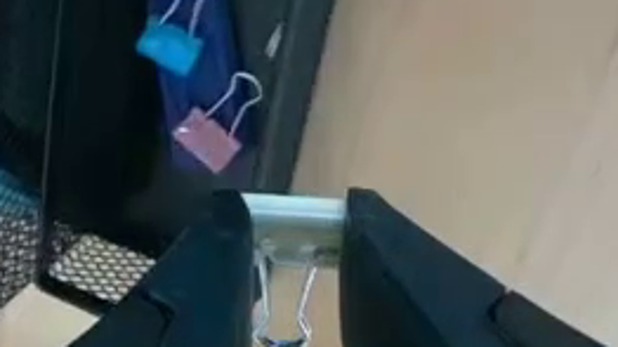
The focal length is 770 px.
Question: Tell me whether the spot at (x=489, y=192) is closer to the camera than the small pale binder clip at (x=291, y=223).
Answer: No

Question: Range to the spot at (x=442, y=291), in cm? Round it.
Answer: I'd estimate 8 cm.

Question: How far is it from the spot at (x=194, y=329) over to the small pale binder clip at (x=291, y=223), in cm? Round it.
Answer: About 3 cm, straight-line.

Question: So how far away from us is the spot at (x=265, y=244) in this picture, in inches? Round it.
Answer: Around 4 in.

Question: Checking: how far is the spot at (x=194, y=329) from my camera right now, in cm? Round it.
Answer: Its depth is about 7 cm.

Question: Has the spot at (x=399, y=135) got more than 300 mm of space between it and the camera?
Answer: No

